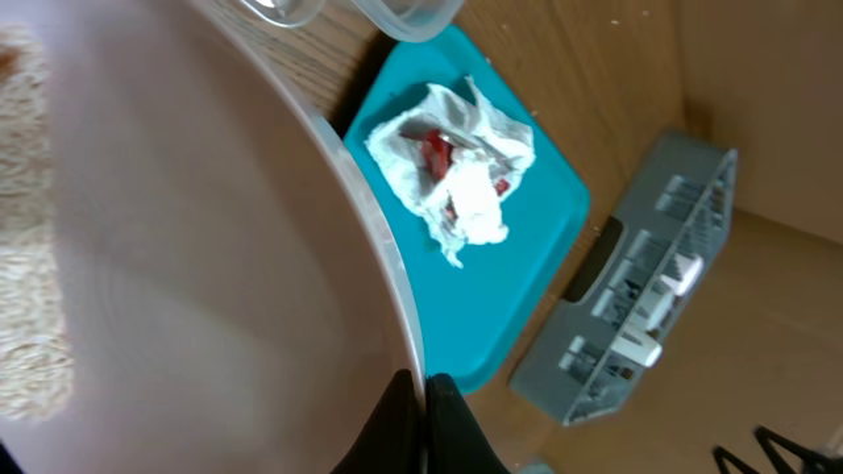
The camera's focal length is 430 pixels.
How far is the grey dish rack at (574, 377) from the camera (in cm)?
64.2
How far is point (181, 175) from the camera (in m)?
0.106
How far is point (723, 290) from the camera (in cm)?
99.4
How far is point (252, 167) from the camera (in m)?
0.101
